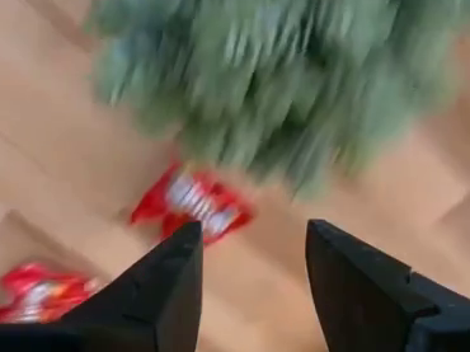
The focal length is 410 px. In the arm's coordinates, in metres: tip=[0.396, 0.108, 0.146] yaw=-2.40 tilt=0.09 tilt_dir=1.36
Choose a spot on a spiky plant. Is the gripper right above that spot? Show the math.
Spiky plant: pixel (302, 40)
Going straight down, the gripper lands at: (259, 170)
Error right in the picture ≈ 0.009 m
Error up in the picture ≈ 0.049 m
Picture right, in the arm's axes = (cos(yaw), sin(yaw)) = (cos(-2.40), sin(-2.40)) = (-0.737, -0.675)
Picture up, in the arm's axes = (-sin(yaw), cos(yaw)) = (0.675, -0.737)
Move = error right × picture right + error up × picture up = 0.009 × (-0.737, -0.675) + 0.049 × (0.675, -0.737) = (0.026, -0.042) m
Target = tip + move = (0.396, 0.108) + (0.026, -0.042) = (0.422, 0.066) m
Distance to move = √(0.026² + (-0.042)²) = 0.049 m
Lined up (within 0.02 m)? 0.049 ≥ 0.02, so no
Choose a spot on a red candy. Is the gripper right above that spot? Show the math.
Red candy: pixel (191, 203)
Going straight down, the gripper lands at: (259, 170)
Error right in the picture ≈ -0.038 m
Error up in the picture ≈ -0.060 m
Picture right, in the arm's axes = (cos(yaw), sin(yaw)) = (cos(-2.40), sin(-2.40)) = (-0.737, -0.675)
Picture up, in the arm's axes = (-sin(yaw), cos(yaw)) = (0.675, -0.737)
Move = error right × picture right + error up × picture up = -0.038 × (-0.737, -0.675) + (-0.060) × (0.675, -0.737) = (-0.012, 0.070) m
Target = tip + move = (0.396, 0.108) + (-0.012, 0.070) = (0.384, 0.178) m
Distance to move = √((-0.012)² + 0.070²) = 0.071 m
Lined up (within 0.02 m)? 0.071 ≥ 0.02, so no
